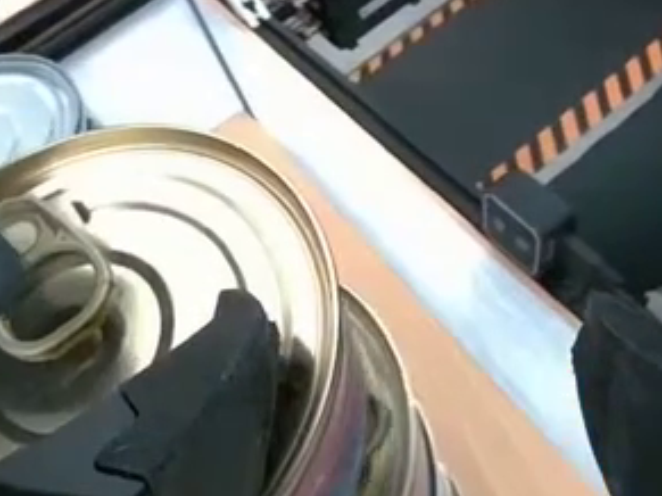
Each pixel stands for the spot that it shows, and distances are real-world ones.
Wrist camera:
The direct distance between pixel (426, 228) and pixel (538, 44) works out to 191 mm.
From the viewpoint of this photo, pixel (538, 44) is 518 mm away.
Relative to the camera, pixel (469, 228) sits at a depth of 415 mm.
